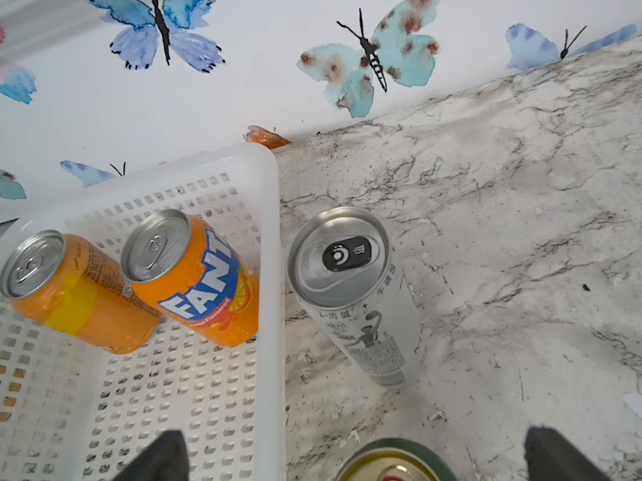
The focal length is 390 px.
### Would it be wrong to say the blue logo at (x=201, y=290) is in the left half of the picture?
no

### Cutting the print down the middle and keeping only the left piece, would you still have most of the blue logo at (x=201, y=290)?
yes

